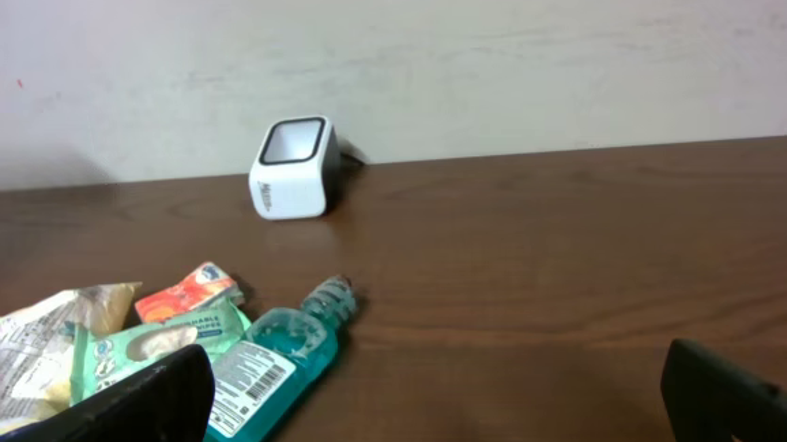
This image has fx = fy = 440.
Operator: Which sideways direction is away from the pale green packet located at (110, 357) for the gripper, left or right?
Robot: Right.
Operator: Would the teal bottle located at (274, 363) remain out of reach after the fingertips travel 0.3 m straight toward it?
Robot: No.
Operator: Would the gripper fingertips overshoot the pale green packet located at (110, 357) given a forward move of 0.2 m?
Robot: Yes.
